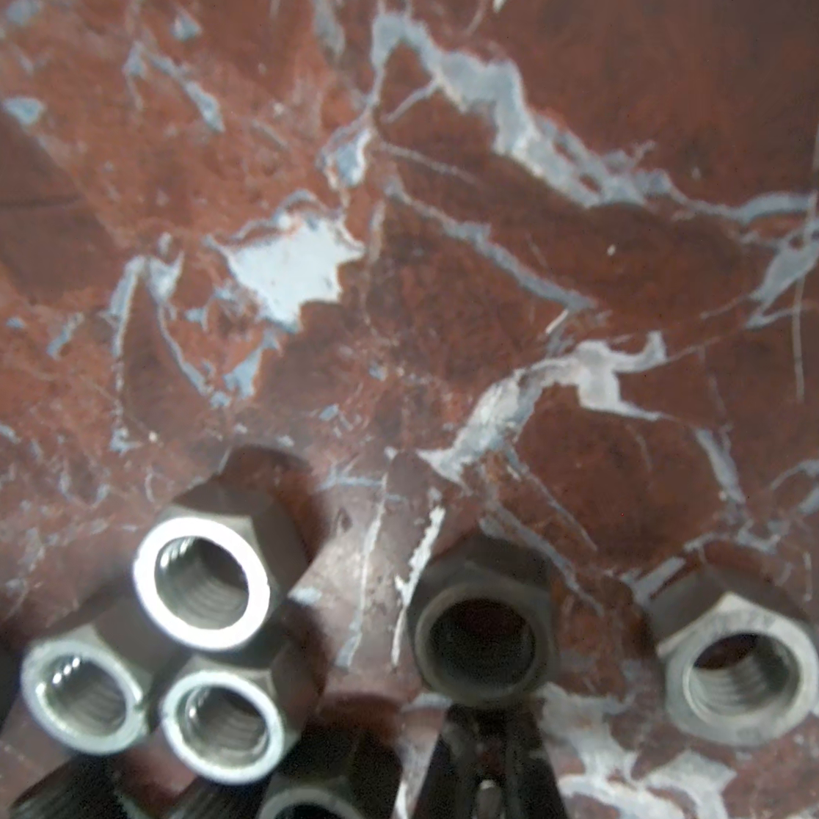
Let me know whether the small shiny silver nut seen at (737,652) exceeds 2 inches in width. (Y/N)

N.

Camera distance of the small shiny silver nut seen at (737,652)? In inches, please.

3.5

